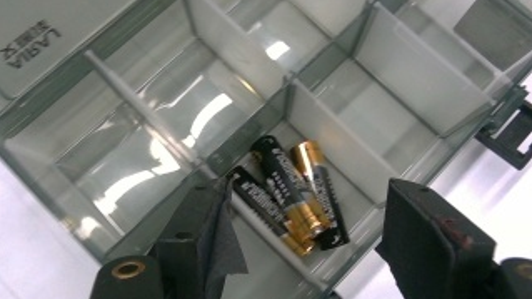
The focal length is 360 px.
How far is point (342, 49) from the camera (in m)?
0.16
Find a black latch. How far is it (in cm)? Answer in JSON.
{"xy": [517, 141], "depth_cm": 15.4}
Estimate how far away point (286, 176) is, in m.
0.15
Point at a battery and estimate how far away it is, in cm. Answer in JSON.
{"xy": [307, 154], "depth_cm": 16.3}
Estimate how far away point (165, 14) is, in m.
0.18
